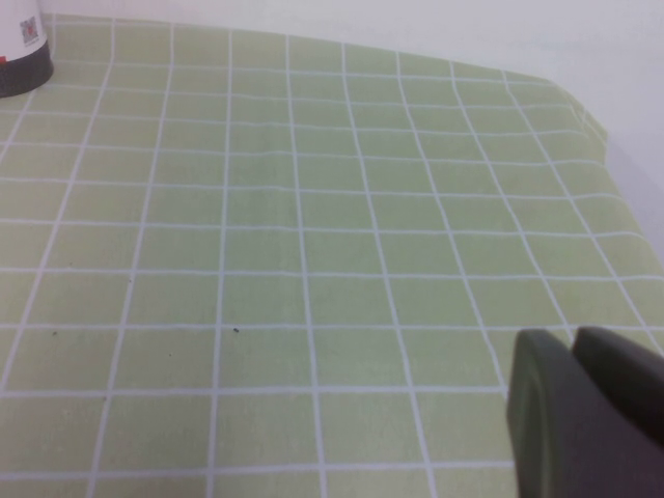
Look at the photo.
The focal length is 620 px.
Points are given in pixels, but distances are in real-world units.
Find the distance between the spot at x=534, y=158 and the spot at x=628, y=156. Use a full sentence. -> The estimated distance from the spot at x=628, y=156 to the spot at x=534, y=158 is 17.8 cm.
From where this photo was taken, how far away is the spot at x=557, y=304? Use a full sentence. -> In camera coordinates, the spot at x=557, y=304 has a depth of 38.0 cm.
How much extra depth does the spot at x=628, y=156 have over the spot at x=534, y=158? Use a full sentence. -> The difference in camera distance, the spot at x=628, y=156 minus the spot at x=534, y=158, is 12.0 cm.
